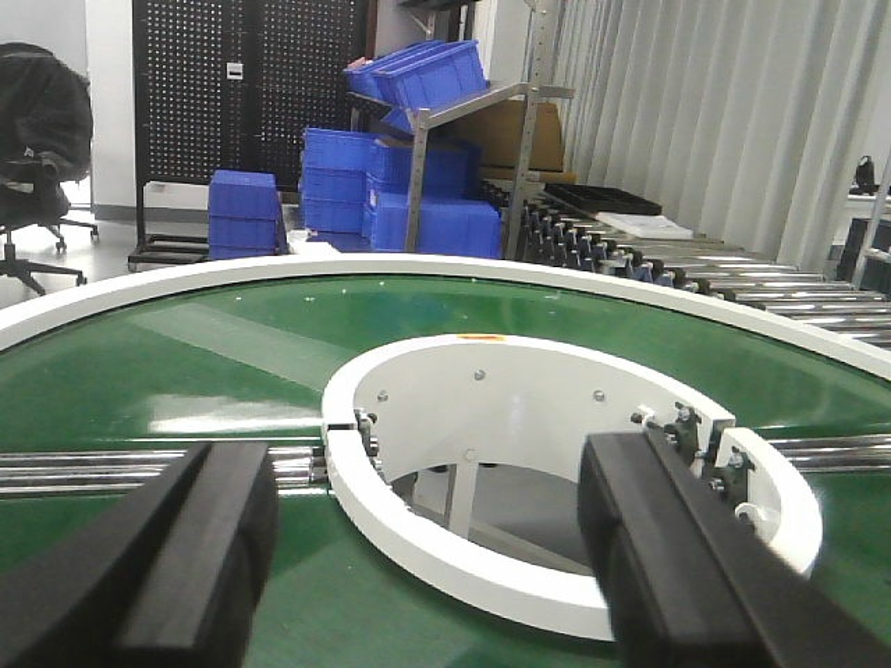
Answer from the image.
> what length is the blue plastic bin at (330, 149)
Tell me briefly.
31.5cm, roughly.
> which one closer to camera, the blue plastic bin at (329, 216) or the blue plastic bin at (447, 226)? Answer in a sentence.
The blue plastic bin at (447, 226) is closer to the camera.
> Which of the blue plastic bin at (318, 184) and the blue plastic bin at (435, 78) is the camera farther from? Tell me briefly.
Farther: the blue plastic bin at (318, 184)
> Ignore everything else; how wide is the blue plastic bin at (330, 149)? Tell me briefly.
About 18.6cm across.
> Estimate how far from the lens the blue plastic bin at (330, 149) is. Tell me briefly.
346.8cm from the camera.
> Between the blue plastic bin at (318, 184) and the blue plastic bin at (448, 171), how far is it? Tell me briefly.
~73.1cm
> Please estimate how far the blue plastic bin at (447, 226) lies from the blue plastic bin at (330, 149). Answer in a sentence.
I get 118.7cm.
